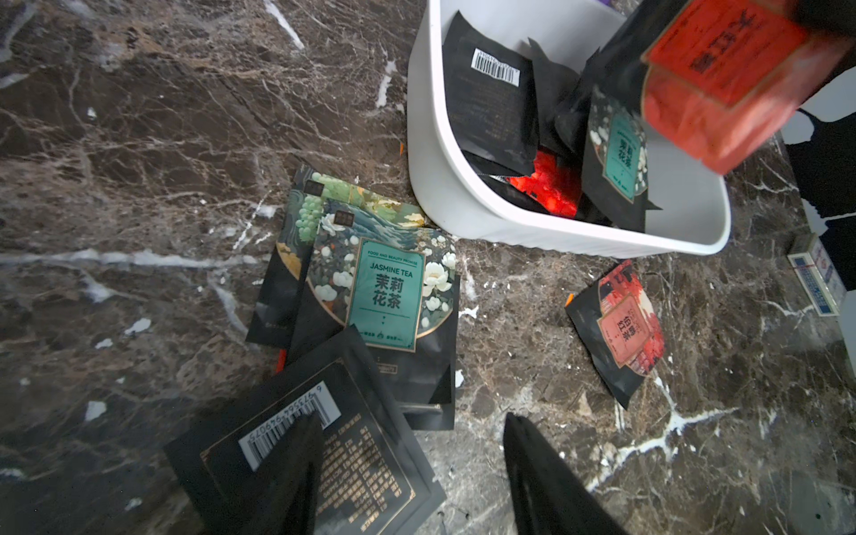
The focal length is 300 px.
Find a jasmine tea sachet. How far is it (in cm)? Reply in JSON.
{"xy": [387, 296], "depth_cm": 15.2}
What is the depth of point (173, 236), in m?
0.137
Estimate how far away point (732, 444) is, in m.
0.268
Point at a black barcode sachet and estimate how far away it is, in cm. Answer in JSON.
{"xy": [365, 467], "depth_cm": 13.0}
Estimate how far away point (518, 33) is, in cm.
21.9
